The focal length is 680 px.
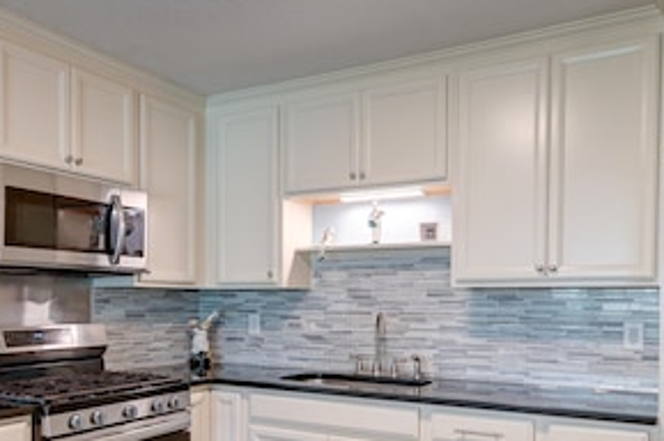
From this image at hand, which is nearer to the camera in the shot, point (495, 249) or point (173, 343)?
point (495, 249)

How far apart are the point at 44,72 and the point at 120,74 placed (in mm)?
428

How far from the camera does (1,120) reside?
267cm

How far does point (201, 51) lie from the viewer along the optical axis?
310 centimetres

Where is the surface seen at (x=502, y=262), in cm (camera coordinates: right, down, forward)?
(72, 19, 290)

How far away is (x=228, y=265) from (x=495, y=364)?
1.48 metres

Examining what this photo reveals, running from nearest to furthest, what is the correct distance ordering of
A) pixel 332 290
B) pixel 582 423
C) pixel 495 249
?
1. pixel 582 423
2. pixel 495 249
3. pixel 332 290

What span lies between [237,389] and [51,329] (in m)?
0.91

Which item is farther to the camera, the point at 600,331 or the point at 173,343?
the point at 173,343

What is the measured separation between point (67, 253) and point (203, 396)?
929 millimetres

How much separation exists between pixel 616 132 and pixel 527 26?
22.1 inches

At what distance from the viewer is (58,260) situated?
2.83 m

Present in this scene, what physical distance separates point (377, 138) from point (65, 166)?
1.40 metres

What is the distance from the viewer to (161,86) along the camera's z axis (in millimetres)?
3494

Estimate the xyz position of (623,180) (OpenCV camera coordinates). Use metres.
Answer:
(1.12, -0.14, 2.68)

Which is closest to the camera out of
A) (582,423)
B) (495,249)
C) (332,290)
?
(582,423)

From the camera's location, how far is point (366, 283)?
3.56 metres

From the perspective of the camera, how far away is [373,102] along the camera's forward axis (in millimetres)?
3301

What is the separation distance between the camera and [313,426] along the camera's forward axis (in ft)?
9.77

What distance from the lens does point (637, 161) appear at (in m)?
2.66

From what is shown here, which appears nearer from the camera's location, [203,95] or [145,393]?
[145,393]

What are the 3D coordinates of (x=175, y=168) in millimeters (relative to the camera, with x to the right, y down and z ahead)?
(-814, -255, 3572)

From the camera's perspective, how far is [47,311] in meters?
3.16
